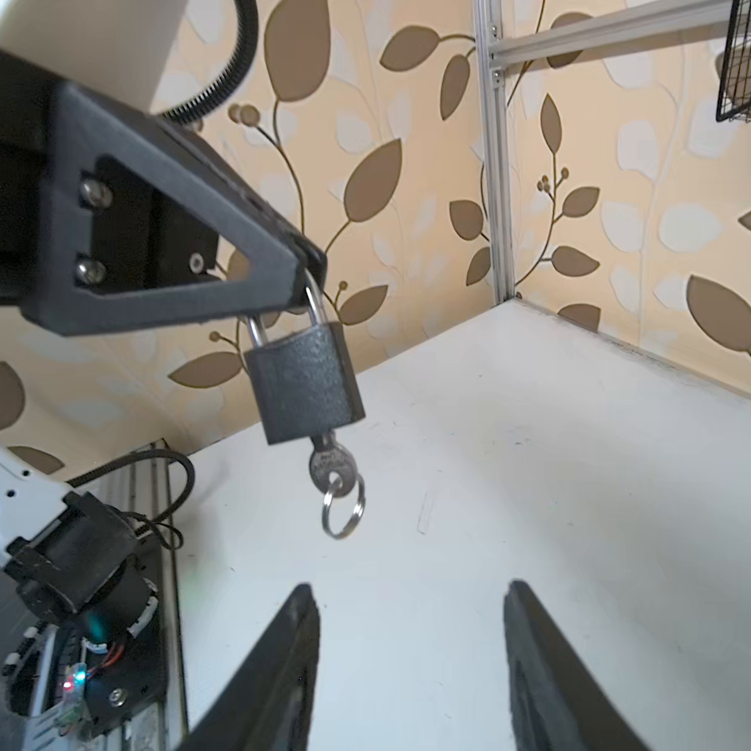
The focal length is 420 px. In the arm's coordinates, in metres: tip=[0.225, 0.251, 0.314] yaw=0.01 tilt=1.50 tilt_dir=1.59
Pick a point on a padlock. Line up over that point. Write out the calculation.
Padlock: at (298, 368)
Where the gripper would land: below the image
Gap right in the image: about -0.027 m
Gap up in the image: about 0.047 m
Image right, in the arm's axes = (cos(yaw), sin(yaw)) = (cos(0.01), sin(0.01)) = (1.000, 0.010)
Image up, in the arm's axes = (-sin(yaw), cos(yaw)) = (-0.010, 1.000)
Move = gap right * image right + gap up * image up = -0.027 * (1.000, 0.010) + 0.047 * (-0.010, 1.000) = (-0.027, 0.047) m
Goal = tip + move = (0.225, 0.251) + (-0.027, 0.047) = (0.198, 0.298) m
Distance to move = sqrt((-0.027)^2 + 0.047^2) = 0.054 m
Lined up before moving (within 0.02 m)? 0.054 >= 0.02, so no
